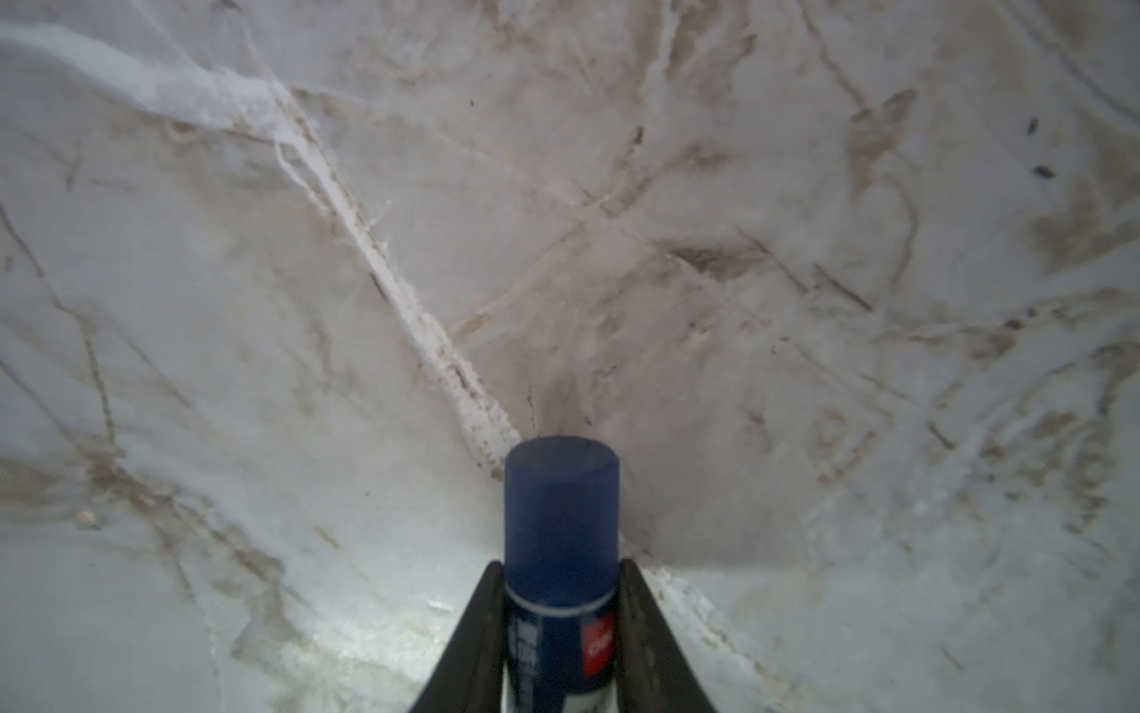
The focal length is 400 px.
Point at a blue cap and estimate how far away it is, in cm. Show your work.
Pixel: (583, 536)
Endpoints: (505, 521), (617, 521)
Size in pixels = 617 - 505 = 112 px
Actual size ≈ 2.2 cm
Depth = focal length * actual size / size in pixels = 400 * 2.2 / 112 = 7.9 cm
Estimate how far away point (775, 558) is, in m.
0.101
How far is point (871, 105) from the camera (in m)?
0.091
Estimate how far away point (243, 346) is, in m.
0.102
